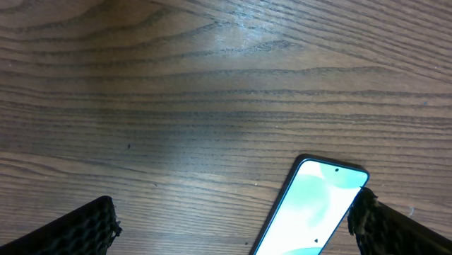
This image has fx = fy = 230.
- How much lateral travel brings the tool tip in line with the phone near (325, 180)? Reply in plain English.
- About 3.6 inches right, I think.
- How deep is the phone near (325, 180) relative to the fingertips, in the gripper's pointing direction? Reply in plain English.
- The phone near (325, 180): 3.8 inches.
